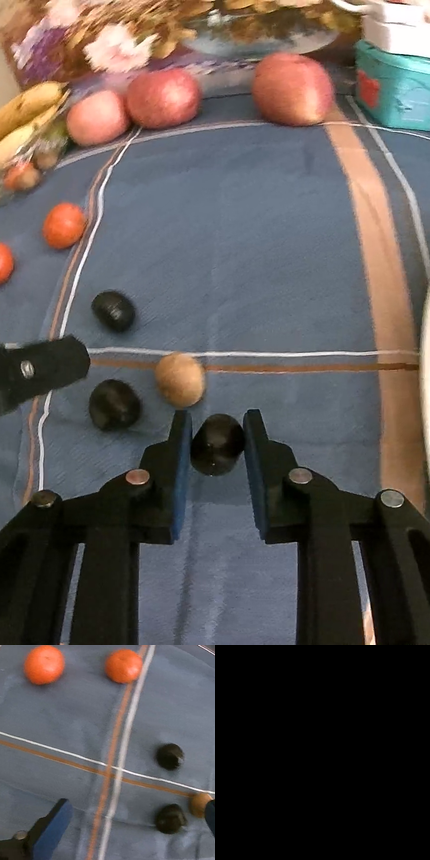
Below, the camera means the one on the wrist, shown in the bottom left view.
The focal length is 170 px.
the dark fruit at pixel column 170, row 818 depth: 12.3 cm.
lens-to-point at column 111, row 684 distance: 15.9 cm.
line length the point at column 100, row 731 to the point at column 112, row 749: 2.0 cm.
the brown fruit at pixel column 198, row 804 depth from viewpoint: 13.3 cm.
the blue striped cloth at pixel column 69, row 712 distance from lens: 14.7 cm.
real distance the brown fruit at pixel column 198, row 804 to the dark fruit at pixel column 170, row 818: 3.5 cm.
